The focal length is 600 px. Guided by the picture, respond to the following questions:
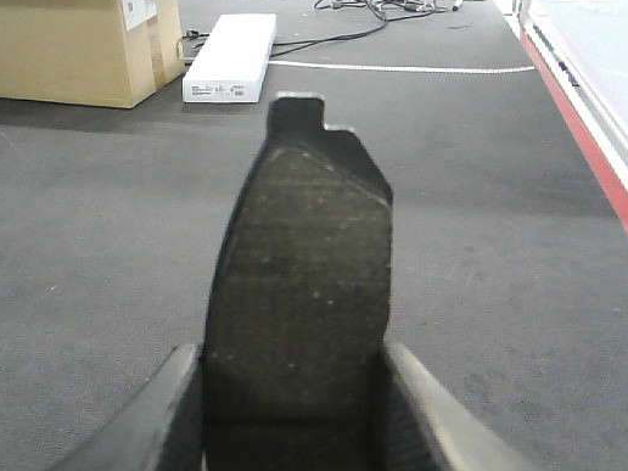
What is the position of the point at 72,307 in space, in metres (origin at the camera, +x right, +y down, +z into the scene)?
(-0.236, 0.070, 0.580)

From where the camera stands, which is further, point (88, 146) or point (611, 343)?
point (88, 146)

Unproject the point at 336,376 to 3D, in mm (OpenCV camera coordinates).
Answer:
(5, 29, 123)

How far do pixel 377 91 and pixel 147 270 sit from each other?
2.261 ft

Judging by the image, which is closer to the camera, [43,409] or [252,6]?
[43,409]

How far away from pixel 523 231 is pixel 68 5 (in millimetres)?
808

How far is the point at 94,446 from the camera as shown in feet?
0.27

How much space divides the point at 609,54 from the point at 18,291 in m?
0.96

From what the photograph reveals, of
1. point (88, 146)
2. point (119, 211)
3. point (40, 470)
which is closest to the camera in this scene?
point (40, 470)

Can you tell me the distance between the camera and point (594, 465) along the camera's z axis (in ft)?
1.42

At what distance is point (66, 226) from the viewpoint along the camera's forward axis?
0.72m

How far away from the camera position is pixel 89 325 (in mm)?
557

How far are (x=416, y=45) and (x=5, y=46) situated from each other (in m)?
0.91

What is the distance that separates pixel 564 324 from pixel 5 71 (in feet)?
3.36

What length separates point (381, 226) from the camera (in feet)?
0.40

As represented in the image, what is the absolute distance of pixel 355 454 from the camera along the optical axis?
12.6 cm

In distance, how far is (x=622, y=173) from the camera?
865 millimetres

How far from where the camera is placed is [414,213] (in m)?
0.75

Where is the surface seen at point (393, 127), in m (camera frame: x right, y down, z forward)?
(0.132, -0.180, 1.007)

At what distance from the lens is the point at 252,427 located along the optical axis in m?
0.12

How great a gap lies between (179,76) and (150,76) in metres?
0.13

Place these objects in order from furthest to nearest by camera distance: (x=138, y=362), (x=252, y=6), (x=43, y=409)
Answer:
(x=252, y=6) → (x=138, y=362) → (x=43, y=409)

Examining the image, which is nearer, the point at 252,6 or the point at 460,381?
the point at 460,381
